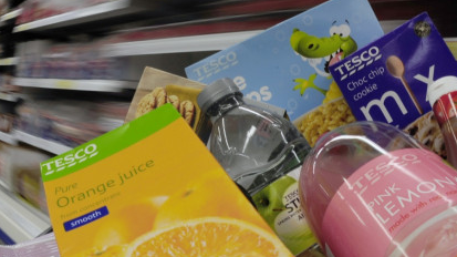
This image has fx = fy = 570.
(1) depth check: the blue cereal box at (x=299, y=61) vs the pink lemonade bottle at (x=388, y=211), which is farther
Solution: the blue cereal box
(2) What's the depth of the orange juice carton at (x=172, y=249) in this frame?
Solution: 0.359 m
